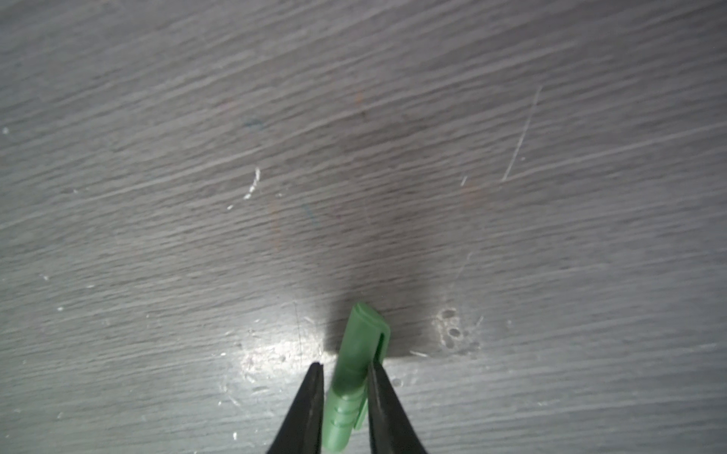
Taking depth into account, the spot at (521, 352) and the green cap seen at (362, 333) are 6.1 cm apart.
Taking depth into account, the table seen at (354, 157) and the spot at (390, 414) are 7.3 cm apart.
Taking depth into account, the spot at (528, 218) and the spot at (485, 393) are 6.7 cm apart.
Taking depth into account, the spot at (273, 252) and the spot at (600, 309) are 12.0 cm apart.
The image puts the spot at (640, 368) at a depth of 9.2 cm.
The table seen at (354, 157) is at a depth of 8.9 cm.
